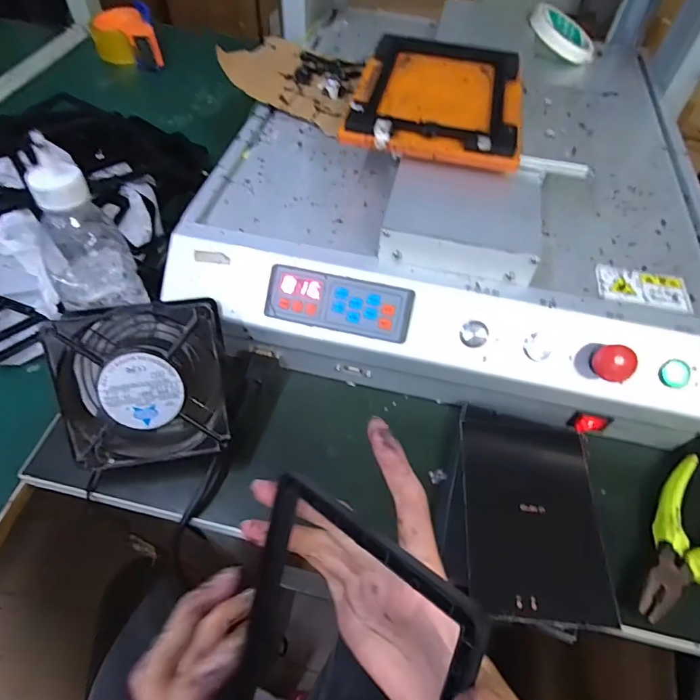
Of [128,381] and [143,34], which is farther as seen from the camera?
[143,34]

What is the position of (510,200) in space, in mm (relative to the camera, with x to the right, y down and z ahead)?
(128, -119, 374)

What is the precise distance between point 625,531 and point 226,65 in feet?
1.926

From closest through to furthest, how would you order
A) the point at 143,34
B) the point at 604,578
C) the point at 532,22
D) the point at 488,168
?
the point at 604,578 < the point at 488,168 < the point at 532,22 < the point at 143,34

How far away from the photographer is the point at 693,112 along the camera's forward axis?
150.9cm

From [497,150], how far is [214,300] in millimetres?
260

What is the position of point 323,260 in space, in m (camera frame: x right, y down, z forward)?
(-0.022, -0.072, 0.377)

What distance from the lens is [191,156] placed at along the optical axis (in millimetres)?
583

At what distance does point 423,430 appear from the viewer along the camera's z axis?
42.5 centimetres

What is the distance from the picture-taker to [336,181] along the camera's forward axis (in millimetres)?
433

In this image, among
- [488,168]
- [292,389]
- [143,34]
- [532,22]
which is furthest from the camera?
[143,34]

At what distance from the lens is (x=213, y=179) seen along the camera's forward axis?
42.7 centimetres

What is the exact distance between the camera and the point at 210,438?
1.228 feet

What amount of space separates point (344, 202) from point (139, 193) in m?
0.263

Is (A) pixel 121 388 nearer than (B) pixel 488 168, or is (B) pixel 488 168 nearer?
(A) pixel 121 388

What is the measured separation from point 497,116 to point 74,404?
0.419 m

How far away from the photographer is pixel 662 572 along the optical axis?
342mm

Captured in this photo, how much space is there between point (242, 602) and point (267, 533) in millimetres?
39

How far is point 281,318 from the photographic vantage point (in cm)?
37.6

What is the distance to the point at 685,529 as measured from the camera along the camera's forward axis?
1.174 ft

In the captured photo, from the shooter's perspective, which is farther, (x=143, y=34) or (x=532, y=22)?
(x=143, y=34)

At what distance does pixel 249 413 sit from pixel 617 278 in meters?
0.325

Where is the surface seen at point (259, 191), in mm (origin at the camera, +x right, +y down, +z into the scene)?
(-82, -144, 422)
